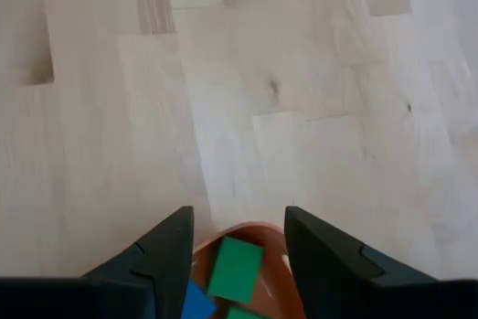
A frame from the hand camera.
> How should the gripper move sideways to get away from the blue block seen at 197,305: to the left or to the right?
Right
> Is the straight-line separation between the green block seen at 234,274 and the gripper's fingertips at most 3 in? Reply YES or NO.
NO
